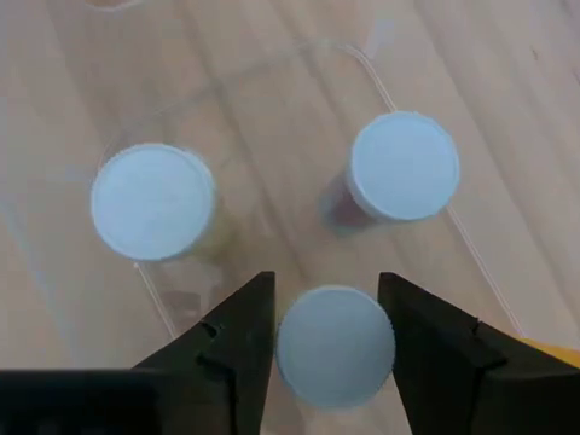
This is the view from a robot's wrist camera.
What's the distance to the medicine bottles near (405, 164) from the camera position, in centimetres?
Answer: It's about 9.1 cm away.
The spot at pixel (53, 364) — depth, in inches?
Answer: Roughly 5.6 in.
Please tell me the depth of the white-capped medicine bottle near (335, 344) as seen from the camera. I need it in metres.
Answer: It's about 0.084 m away.
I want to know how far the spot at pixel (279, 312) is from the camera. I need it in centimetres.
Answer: Looks like 15.0 cm.
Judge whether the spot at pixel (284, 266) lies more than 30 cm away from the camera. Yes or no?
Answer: no
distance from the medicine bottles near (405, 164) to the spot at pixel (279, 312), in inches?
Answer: They're about 3.2 in apart.
